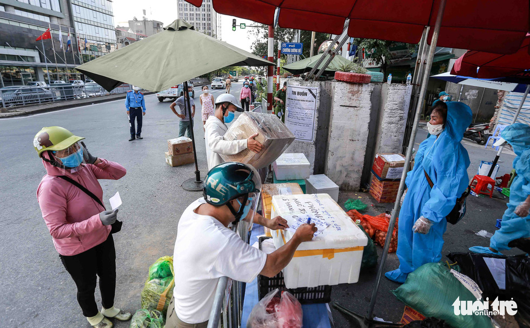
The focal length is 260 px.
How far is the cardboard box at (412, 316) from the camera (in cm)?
225.6
